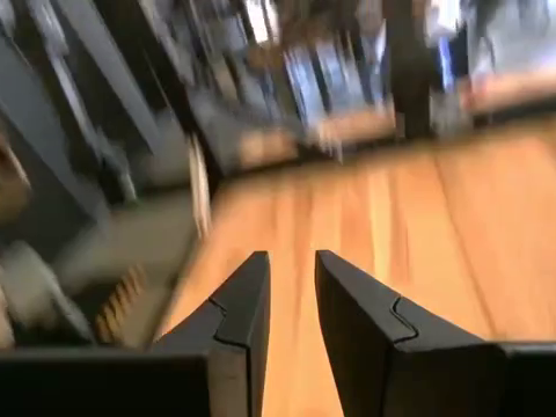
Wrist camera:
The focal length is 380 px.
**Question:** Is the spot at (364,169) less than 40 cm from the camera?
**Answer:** no

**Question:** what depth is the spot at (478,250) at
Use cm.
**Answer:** 42.7 cm

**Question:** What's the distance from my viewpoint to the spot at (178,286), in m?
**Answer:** 0.554 m

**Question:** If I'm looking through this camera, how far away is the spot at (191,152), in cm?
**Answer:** 66.3 cm

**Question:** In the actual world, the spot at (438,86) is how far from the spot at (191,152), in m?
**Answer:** 0.415 m

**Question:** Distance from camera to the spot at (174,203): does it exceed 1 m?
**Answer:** no

